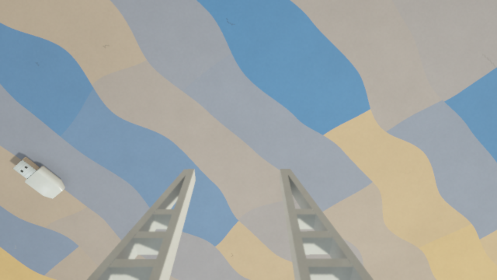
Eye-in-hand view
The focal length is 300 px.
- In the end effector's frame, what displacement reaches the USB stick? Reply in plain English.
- Reaching the USB stick means the fingers travel 149 millimeters left, 66 millimeters down and 95 millimeters forward.
